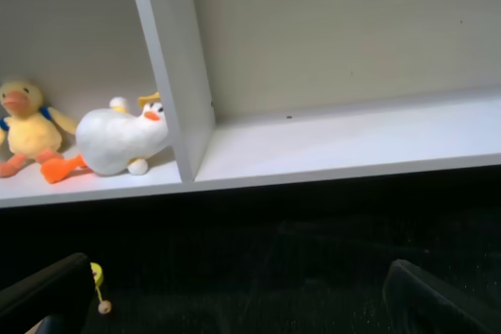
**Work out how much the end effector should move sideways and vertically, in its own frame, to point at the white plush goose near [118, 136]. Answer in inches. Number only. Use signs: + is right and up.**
-5.3, -2.1

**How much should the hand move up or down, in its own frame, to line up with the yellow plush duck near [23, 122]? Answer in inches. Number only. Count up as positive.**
-2.7

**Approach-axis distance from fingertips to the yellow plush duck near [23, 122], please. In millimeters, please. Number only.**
316

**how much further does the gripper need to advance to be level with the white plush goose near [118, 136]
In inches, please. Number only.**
9.1

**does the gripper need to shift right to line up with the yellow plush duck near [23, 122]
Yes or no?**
No.

